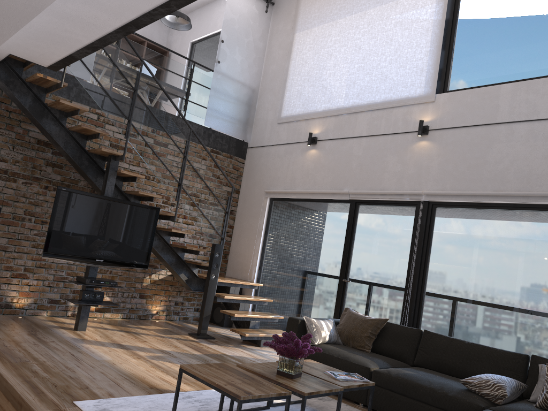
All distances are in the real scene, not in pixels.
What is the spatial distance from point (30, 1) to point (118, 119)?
2.92 m

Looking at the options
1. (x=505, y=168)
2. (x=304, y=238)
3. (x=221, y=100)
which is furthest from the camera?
(x=221, y=100)

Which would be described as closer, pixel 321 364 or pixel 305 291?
pixel 321 364

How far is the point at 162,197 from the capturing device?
22.3 feet

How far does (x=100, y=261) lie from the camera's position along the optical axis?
524cm

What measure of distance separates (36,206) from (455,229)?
189 inches

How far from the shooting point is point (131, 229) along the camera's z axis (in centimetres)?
547

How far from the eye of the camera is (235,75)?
24.7 ft

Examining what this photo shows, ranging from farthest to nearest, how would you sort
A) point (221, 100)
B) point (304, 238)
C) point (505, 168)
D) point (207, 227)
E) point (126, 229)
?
1. point (221, 100)
2. point (304, 238)
3. point (207, 227)
4. point (126, 229)
5. point (505, 168)

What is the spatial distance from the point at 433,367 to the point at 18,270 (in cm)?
467

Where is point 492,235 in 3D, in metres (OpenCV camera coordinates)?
(2.21, 0.23, 4.82)

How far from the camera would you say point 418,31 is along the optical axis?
5809 mm

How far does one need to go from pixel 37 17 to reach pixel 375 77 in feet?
13.2

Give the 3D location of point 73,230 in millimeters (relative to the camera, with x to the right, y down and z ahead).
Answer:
(-2122, 192, 5024)

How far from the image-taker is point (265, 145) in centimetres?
751

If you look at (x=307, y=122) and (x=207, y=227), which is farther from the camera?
(x=307, y=122)

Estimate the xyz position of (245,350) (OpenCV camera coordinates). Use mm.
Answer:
(-342, 1648, 5665)

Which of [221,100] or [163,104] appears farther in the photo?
[163,104]

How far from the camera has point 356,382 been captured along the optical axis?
3.41 meters

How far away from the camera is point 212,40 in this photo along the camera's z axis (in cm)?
939

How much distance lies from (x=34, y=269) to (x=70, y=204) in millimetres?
1248

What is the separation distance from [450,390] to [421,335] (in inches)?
40.0

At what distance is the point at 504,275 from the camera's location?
183 inches
